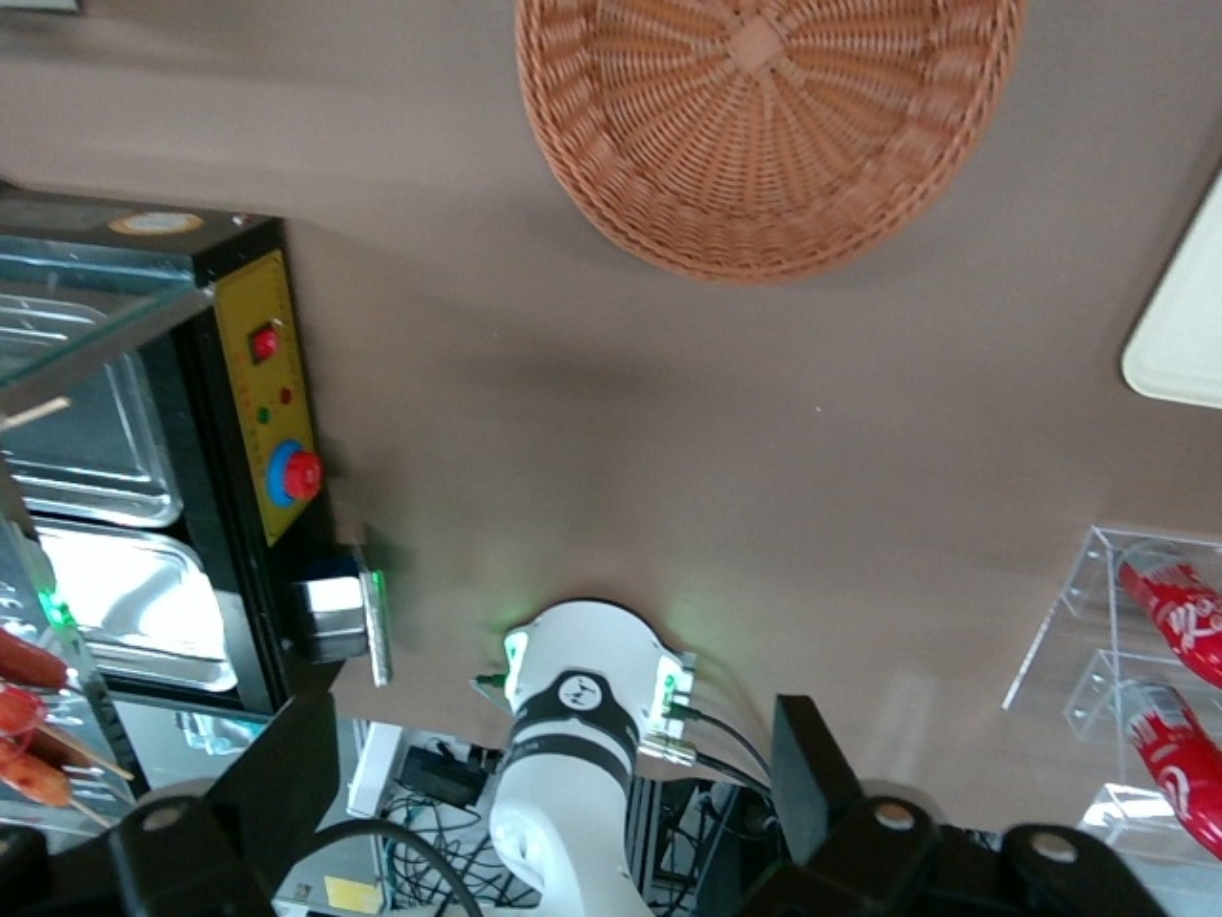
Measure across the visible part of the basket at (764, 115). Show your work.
True size: about 27.4 cm
Edges: (539, 141), (976, 141)
Size in the image = 976 - 539 = 437 px
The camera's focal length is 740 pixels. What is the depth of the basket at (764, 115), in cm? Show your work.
Depth = focal length * true size / size in the image = 740 * 27.4 / 437 = 46.4 cm
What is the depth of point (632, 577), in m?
0.740
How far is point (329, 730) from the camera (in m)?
0.146
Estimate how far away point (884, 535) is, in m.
0.673
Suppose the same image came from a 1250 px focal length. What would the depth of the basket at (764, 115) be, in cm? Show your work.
Depth = focal length * true size / size in the image = 1250 * 27.4 / 437 = 78.4 cm
